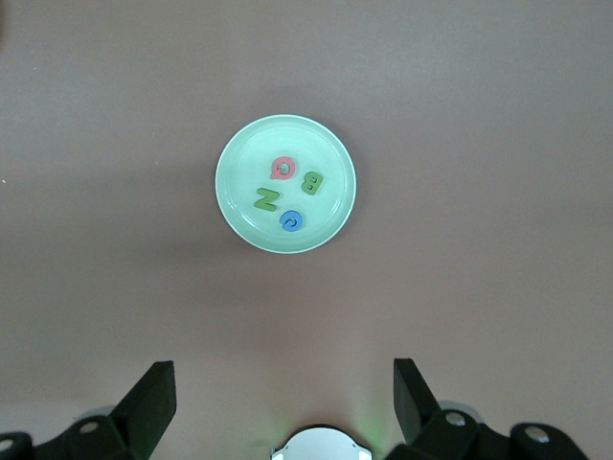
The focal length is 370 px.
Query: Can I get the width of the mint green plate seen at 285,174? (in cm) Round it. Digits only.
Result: 20
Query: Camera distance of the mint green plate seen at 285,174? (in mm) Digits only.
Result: 536
